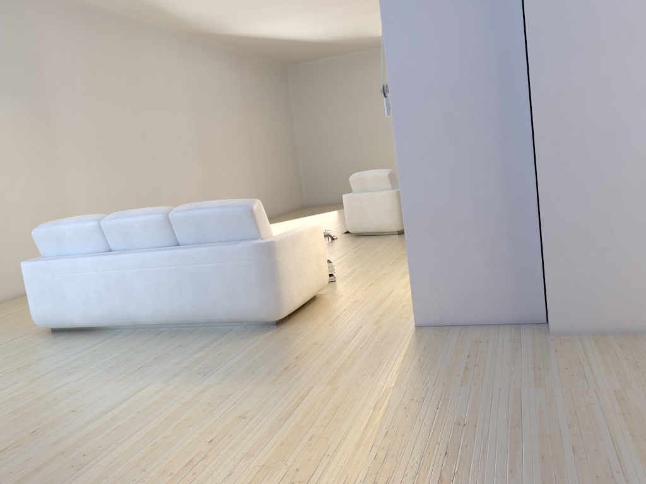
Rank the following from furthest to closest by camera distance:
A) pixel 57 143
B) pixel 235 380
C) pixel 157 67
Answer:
pixel 157 67, pixel 57 143, pixel 235 380

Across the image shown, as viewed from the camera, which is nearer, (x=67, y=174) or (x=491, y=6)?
(x=491, y=6)

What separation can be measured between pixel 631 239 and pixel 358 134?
37.5 feet

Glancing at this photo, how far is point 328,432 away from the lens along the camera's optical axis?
6.91 ft

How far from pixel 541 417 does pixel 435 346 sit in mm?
896

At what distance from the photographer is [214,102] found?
1054 centimetres

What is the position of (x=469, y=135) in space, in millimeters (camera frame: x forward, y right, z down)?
(2981, 778, -566)

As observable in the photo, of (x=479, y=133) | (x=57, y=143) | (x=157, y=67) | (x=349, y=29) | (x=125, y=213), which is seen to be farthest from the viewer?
(x=349, y=29)

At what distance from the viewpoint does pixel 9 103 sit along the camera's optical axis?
626 cm

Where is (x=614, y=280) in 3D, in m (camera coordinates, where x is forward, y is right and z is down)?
(2.69, 1.40, 0.18)

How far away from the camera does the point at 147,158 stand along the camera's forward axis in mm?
8501

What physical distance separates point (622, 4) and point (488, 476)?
211 cm

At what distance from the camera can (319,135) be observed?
554 inches

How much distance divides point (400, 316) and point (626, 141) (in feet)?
5.26

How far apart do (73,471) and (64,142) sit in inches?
229

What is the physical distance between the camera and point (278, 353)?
310 cm

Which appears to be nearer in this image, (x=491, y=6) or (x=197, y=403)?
(x=197, y=403)

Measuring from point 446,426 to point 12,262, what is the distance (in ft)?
18.5

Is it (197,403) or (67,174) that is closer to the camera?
(197,403)

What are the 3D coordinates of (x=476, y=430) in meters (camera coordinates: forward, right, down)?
(1.98, 0.54, 0.67)

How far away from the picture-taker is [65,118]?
7.02m

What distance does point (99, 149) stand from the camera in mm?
7554

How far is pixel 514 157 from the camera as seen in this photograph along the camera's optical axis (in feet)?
9.60
